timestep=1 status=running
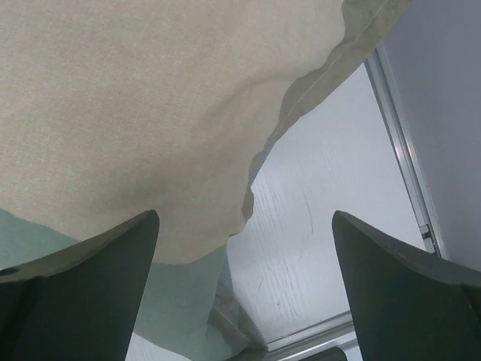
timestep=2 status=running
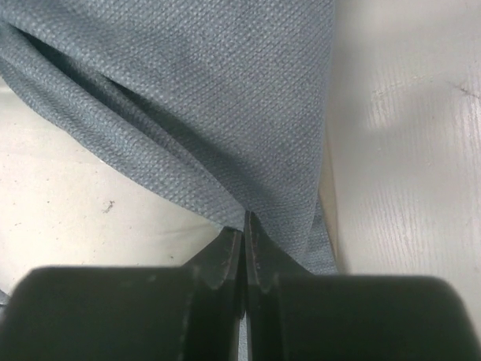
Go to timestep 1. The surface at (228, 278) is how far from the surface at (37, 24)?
30.8 cm

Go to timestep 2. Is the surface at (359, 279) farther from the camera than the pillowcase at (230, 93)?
no

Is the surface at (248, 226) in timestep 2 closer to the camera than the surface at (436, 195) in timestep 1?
yes

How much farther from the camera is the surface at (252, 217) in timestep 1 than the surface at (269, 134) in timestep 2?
22.1 cm

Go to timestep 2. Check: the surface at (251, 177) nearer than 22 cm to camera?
yes

